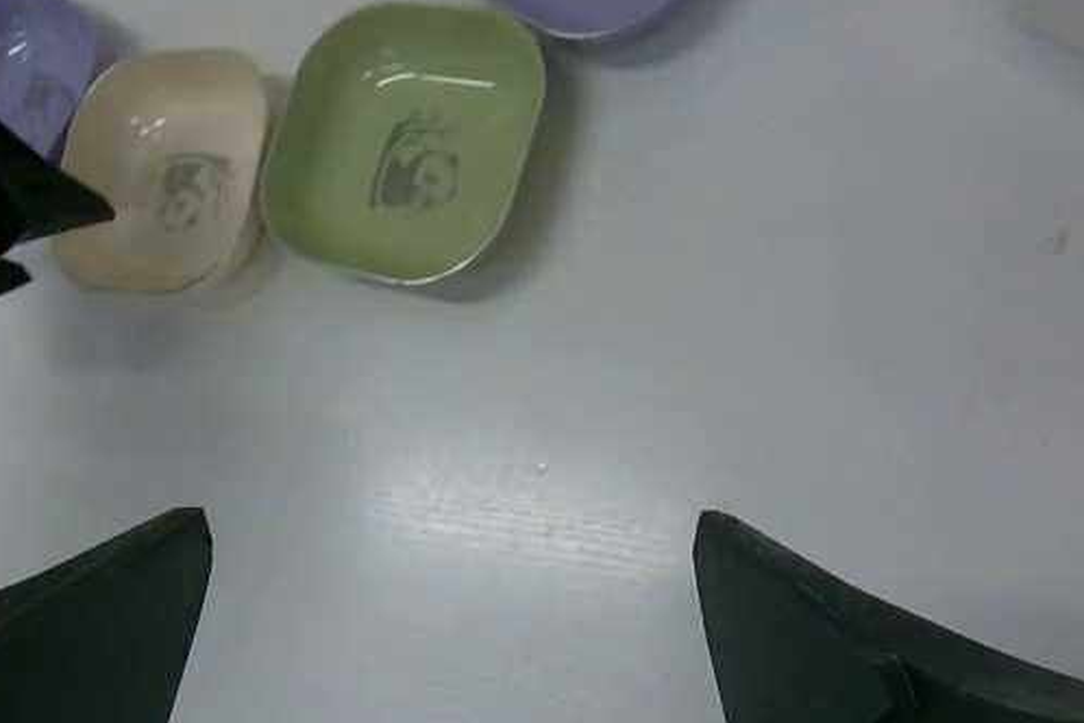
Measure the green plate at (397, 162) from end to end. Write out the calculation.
True size ≈ 14.2 cm
Opposite edges: (359, 271), (447, 7)
Size in the image = √((447 - 359)² + (271 - 7)²) = 278 px
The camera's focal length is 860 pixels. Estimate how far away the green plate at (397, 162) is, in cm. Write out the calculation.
Distance = focal length · true size / size in the image = 860 · 14.2 / 278 = 43.9 cm
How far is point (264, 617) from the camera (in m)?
0.445
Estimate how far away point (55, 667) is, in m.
0.097
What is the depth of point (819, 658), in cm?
9.5
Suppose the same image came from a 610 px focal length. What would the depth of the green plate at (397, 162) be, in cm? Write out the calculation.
Distance = focal length · true size / size in the image = 610 · 14.2 / 278 = 31.2 cm
